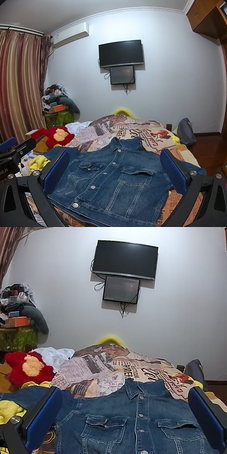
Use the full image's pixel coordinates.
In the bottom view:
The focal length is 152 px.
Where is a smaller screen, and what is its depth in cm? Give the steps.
Location: (121, 289)
Opposite edges: (104, 287), (138, 291)
Span in pixels = sqrt((138 - 104)^2 + (291 - 287)^2) = 34 px
Actual span ≈ 38.9 cm
Distance = focal length * actual span / span in pixels = 152 * 38.9 / 34 = 173.9 cm
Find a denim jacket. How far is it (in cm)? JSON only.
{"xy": [137, 436], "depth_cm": 33.1}
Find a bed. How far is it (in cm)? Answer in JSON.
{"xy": [99, 368], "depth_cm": 88.4}
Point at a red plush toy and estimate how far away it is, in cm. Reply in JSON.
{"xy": [29, 368], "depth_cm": 65.7}
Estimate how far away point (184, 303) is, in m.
1.739
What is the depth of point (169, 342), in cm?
186.1
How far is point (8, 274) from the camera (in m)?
1.590
